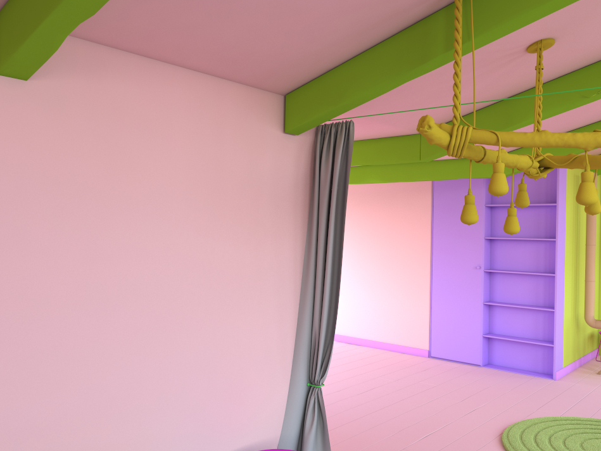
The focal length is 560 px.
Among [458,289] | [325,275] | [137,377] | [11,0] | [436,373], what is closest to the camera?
[11,0]

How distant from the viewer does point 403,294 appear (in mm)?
8995

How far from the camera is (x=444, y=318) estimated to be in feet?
27.9

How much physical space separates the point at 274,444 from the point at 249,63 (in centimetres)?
271

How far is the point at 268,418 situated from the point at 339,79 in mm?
2458

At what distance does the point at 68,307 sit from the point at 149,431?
0.94 meters

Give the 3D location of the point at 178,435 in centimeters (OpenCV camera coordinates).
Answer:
(-76, 130, 346)

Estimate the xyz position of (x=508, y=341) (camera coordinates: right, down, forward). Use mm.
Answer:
(3002, 1675, 8114)

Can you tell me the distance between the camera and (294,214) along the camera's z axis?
4265 mm

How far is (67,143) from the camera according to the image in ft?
9.54

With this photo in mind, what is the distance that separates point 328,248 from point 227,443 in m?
1.53

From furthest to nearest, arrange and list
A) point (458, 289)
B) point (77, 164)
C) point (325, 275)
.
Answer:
point (458, 289), point (325, 275), point (77, 164)

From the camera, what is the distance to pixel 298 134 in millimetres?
4234

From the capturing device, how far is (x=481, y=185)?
8157mm

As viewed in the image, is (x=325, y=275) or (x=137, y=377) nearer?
(x=137, y=377)

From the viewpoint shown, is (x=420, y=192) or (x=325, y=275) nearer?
(x=325, y=275)

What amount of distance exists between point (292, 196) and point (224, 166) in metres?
0.70

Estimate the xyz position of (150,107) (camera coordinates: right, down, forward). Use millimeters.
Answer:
(-880, -689, 3290)

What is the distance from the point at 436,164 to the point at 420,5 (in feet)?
15.4

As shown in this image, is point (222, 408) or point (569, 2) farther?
point (222, 408)

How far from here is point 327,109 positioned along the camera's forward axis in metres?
3.88

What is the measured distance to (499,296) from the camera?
8213mm

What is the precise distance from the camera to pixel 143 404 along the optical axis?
327 centimetres
